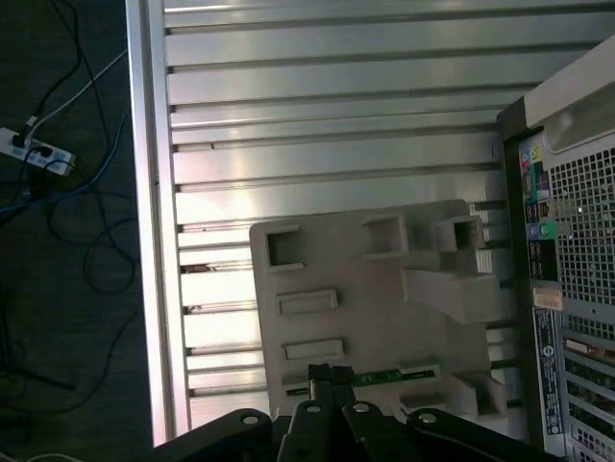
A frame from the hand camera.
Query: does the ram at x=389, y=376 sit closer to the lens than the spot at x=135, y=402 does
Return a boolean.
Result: True
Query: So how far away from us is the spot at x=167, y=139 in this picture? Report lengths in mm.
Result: 372
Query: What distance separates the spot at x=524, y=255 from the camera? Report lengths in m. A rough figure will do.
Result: 0.36
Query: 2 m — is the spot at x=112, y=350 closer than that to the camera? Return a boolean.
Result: True
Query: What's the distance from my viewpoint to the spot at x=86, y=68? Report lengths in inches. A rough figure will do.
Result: 48
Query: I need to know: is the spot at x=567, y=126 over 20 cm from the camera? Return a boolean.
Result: True
